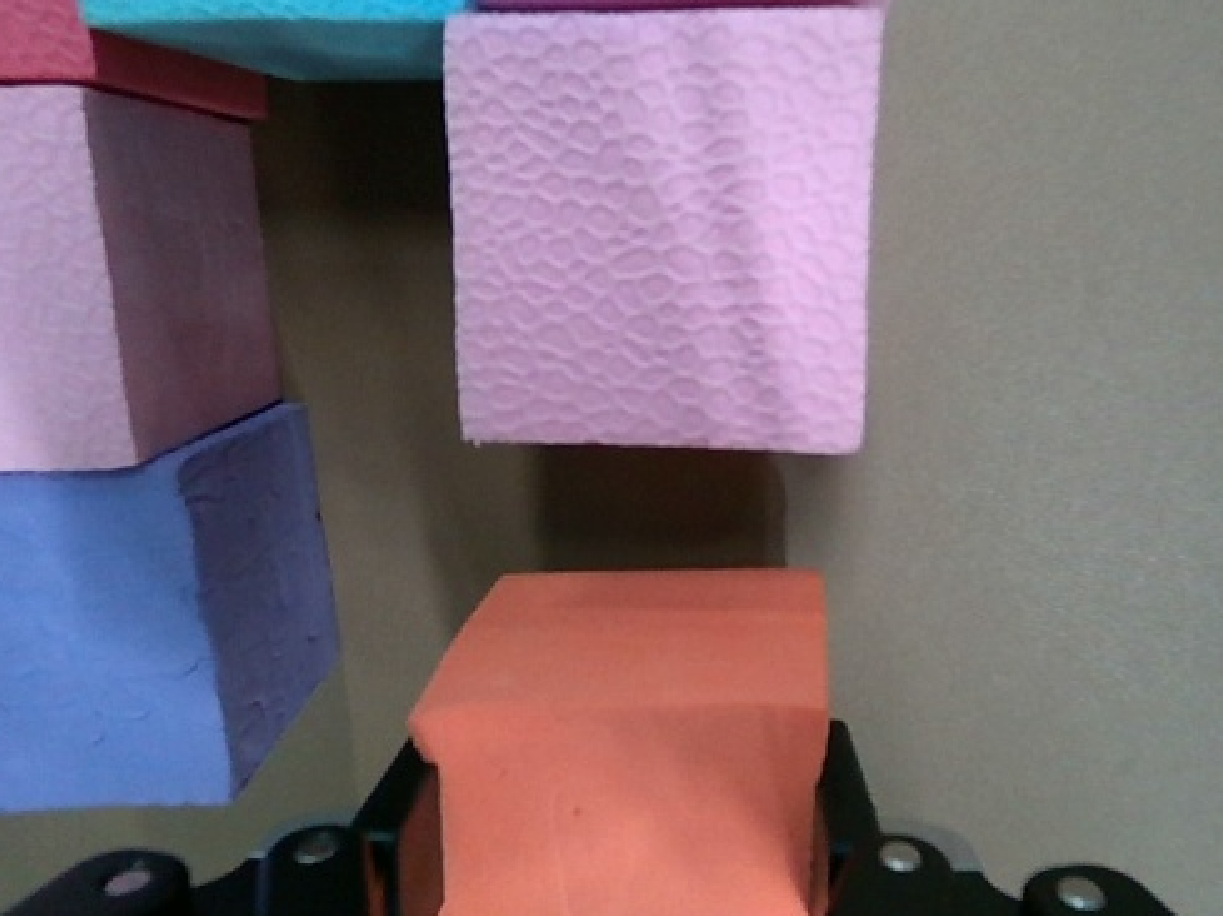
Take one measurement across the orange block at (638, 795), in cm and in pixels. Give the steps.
Real size ≈ 5.3 cm
Edges: (441, 795), (814, 795)
Size in pixels = 814 - 441 = 373 px
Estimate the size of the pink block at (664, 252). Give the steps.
Real size ≈ 5.8 cm
Edges: (664, 13), (664, 444)
Size in pixels = 444 - 13 = 431 px
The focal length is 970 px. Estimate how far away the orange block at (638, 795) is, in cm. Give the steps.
Depth = focal length * real size / size in pixels = 970 * 5.3 / 373 = 13.8 cm
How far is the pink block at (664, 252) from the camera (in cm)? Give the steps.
Depth = focal length * real size / size in pixels = 970 * 5.8 / 431 = 13.1 cm
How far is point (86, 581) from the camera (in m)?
0.159
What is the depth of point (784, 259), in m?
0.132
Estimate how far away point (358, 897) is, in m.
0.104
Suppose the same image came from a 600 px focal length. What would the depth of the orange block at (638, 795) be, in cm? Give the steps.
Depth = focal length * real size / size in pixels = 600 * 5.3 / 373 = 8.5 cm
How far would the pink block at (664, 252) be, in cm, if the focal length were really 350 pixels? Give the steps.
Depth = focal length * real size / size in pixels = 350 * 5.8 / 431 = 4.7 cm
